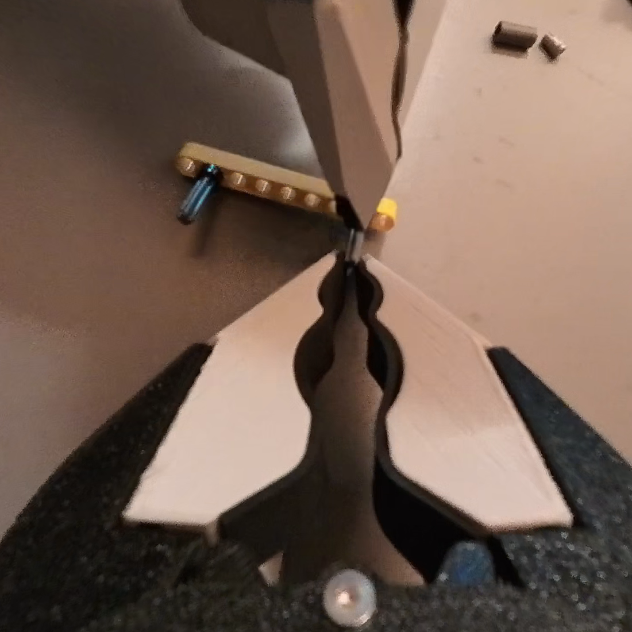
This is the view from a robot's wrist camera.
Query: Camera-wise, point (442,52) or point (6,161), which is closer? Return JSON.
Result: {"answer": "point (6,161)"}
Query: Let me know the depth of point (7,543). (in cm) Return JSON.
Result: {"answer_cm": 6.9}
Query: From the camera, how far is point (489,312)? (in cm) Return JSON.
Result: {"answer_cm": 15.8}
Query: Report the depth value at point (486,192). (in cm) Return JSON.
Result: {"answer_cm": 16.7}
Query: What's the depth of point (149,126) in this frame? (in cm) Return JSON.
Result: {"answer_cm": 15.6}
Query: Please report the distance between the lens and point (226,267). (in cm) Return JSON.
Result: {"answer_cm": 15.0}
